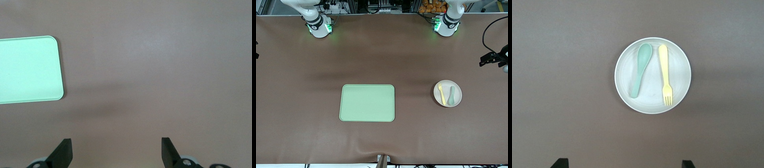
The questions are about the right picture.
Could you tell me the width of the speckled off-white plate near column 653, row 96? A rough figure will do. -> about 20 cm
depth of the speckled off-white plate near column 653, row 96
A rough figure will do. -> about 53 cm
